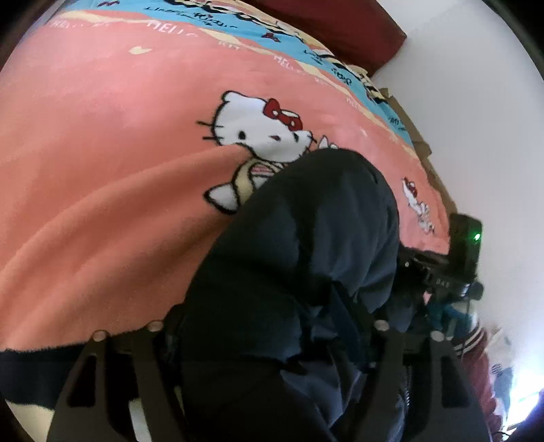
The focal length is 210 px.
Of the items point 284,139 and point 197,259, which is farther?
point 284,139

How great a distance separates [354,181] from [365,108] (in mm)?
696

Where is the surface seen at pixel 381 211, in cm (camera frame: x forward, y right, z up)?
(13.4, 8.1, 1.2)

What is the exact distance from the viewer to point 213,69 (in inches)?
8.52

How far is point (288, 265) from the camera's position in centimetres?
10.2

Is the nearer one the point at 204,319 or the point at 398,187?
the point at 204,319

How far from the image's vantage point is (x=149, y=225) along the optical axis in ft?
0.36

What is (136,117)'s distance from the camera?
13.0cm

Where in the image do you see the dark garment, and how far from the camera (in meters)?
(299, 257), 0.103 meters

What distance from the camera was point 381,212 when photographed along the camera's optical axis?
5.28 inches

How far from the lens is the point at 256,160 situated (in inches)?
7.42

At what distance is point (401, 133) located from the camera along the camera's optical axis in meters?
0.78

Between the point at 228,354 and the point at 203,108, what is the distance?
0.21 metres

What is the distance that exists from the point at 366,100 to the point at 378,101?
0.813 feet

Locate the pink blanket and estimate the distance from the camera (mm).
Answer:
(102, 169), 102 mm

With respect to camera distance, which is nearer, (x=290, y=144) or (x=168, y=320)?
(x=168, y=320)

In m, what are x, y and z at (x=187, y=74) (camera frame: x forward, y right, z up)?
(0.186, -0.098, 0.185)

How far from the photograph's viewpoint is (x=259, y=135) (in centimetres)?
20.8

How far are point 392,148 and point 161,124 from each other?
0.72 meters
